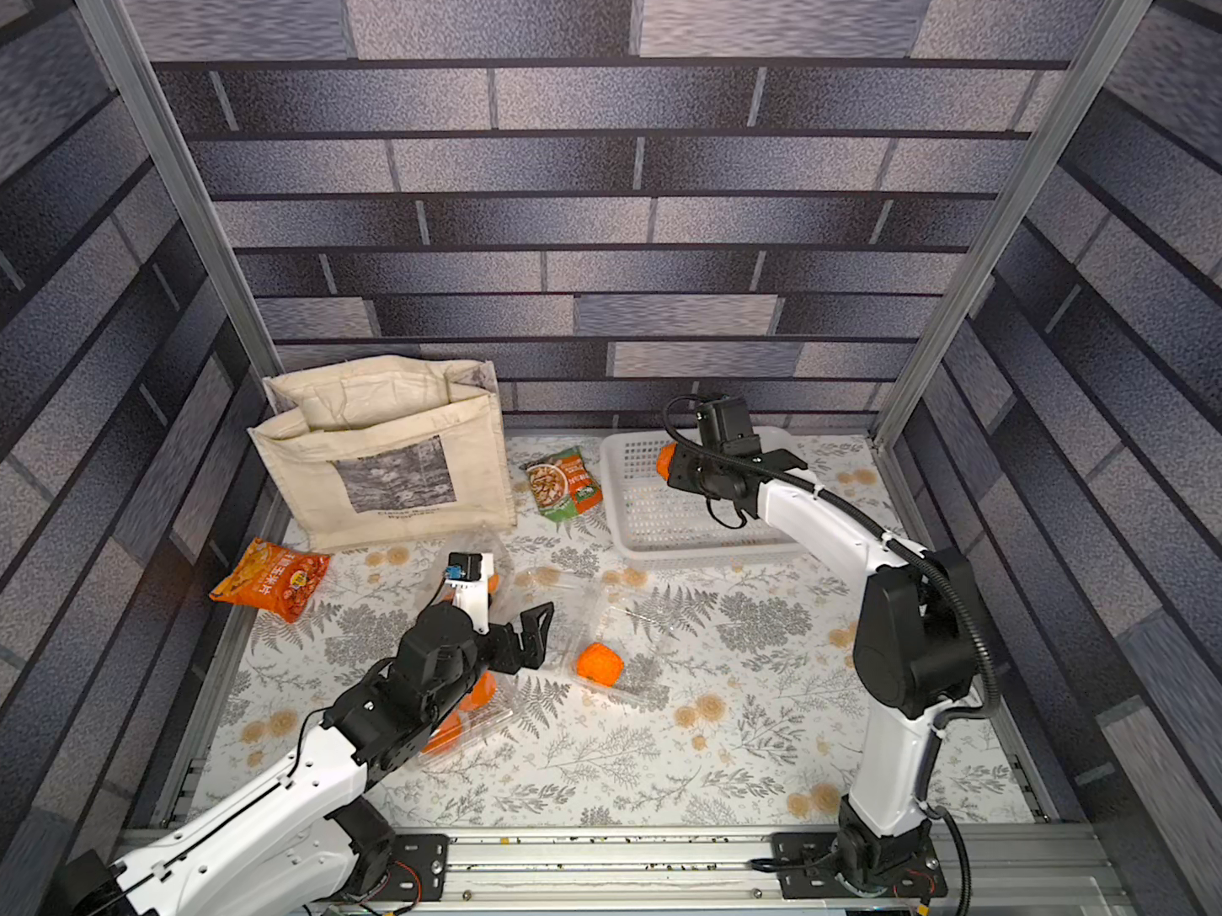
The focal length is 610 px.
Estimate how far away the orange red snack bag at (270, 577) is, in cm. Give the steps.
Physical size ≈ 10.6 cm
Edges: (260, 608), (279, 546)
Apparent size = √((279 - 260)² + (608 - 546)²) = 65 px
Distance = focal length · physical size / apparent size = 610 · 10.6 / 65 = 99.5 cm
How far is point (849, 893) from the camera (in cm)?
73.6
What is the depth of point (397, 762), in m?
0.574
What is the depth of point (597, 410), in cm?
123.6
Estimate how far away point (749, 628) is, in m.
0.968
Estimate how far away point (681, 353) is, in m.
1.139
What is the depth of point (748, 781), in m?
0.825
